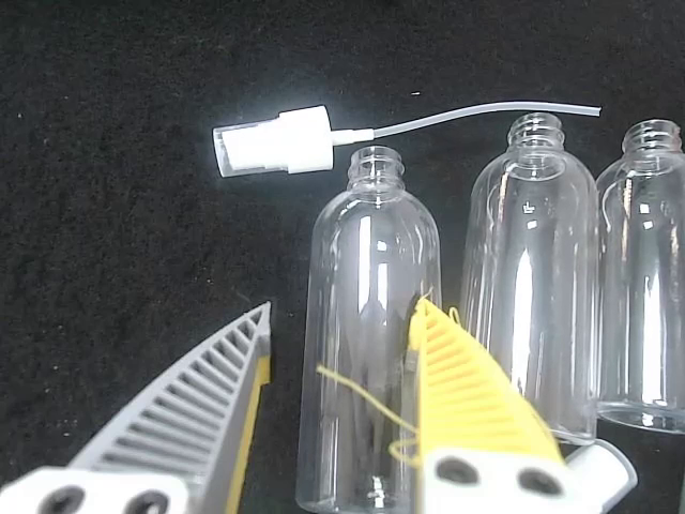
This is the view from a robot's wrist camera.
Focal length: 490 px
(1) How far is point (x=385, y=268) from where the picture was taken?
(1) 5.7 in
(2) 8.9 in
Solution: 1
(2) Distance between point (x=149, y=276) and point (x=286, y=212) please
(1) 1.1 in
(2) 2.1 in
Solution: 2
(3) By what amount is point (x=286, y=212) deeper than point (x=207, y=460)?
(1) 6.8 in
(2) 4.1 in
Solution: 2
